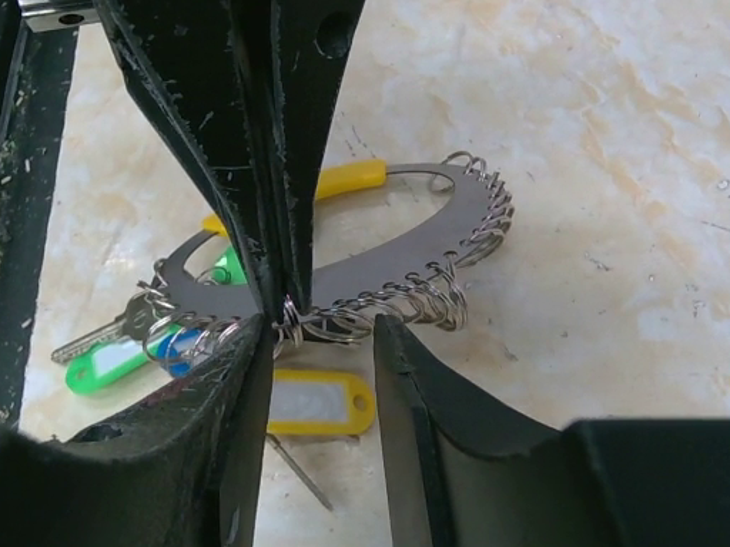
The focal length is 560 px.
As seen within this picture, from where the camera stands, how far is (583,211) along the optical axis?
23.5 cm

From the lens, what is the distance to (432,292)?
177 millimetres

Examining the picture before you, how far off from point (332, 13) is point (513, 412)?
7.3cm

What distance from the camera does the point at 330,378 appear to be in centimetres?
20.2

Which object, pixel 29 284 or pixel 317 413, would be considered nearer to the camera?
pixel 317 413

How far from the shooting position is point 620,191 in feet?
0.783

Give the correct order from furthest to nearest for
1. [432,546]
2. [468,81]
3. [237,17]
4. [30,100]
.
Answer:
[30,100]
[468,81]
[237,17]
[432,546]

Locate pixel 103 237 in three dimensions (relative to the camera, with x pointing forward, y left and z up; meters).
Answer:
(0.234, 0.112, 0.016)

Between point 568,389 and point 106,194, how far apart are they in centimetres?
20.7

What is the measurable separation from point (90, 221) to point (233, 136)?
0.529ft

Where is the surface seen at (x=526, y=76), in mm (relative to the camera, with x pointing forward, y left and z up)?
(263, -76, 93)

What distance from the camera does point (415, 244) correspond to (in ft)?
0.605

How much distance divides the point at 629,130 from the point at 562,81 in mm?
38

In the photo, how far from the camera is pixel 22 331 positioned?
23.5 cm

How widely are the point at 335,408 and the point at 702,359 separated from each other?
13.6 cm

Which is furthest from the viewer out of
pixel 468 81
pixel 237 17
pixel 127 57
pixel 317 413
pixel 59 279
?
pixel 468 81

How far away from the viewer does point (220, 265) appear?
20.7cm

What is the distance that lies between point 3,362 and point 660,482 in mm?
262

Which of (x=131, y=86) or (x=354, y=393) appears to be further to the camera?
(x=354, y=393)

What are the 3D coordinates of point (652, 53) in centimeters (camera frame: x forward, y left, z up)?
(26.7, -13.7, 10.5)

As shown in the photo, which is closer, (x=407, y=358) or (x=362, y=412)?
(x=407, y=358)

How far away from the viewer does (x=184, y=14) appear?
84 mm

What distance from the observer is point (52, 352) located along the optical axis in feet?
0.705
